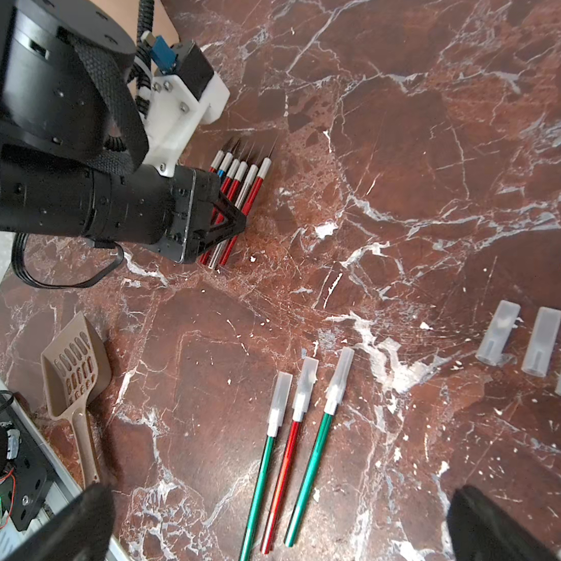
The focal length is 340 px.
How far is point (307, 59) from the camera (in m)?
0.383
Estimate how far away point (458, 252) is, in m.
0.256
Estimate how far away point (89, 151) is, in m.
0.188
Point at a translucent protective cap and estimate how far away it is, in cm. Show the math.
Pixel: (335, 390)
Opposite edges: (328, 413), (349, 348)
Size in the image = √((349 - 328)² + (413 - 348)²) = 68 px
Actual size ≈ 4.9 cm
Distance from the camera = focal length · actual size / size in the image = 340 · 4.9 / 68 = 24.5 cm
